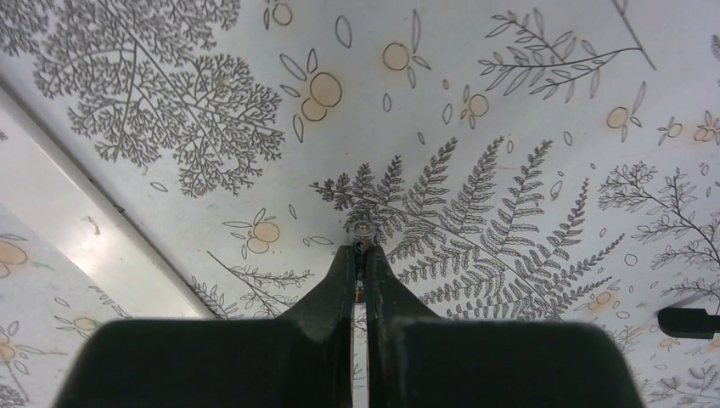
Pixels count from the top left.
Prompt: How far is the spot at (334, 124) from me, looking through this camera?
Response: Roughly 0.123 m.

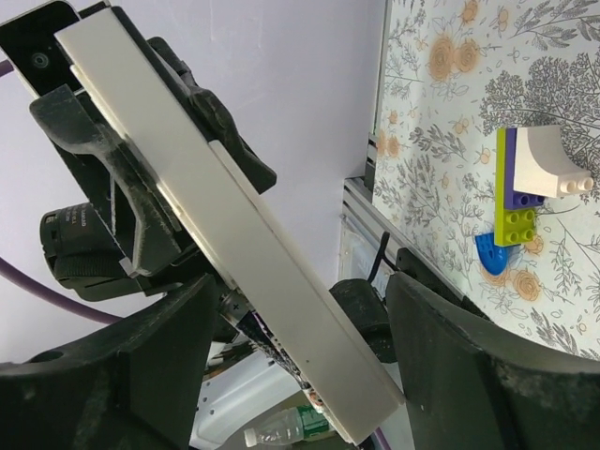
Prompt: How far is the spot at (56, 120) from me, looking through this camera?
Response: Roughly 0.183 m.

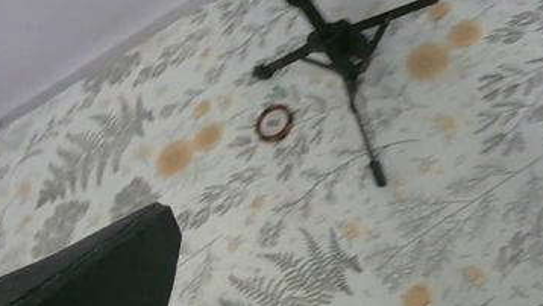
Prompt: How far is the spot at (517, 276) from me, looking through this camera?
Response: Roughly 0.442 m.

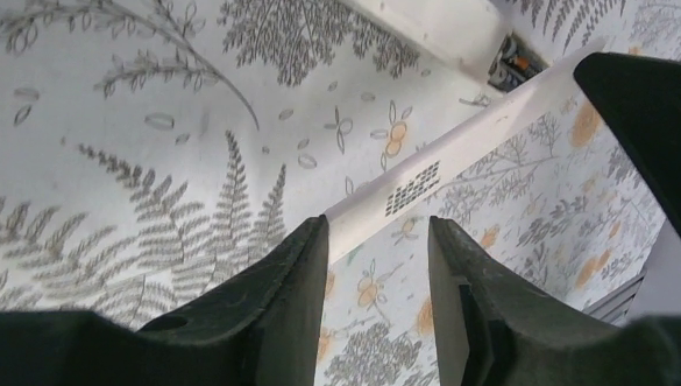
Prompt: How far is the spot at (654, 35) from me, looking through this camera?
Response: Roughly 0.355 m.

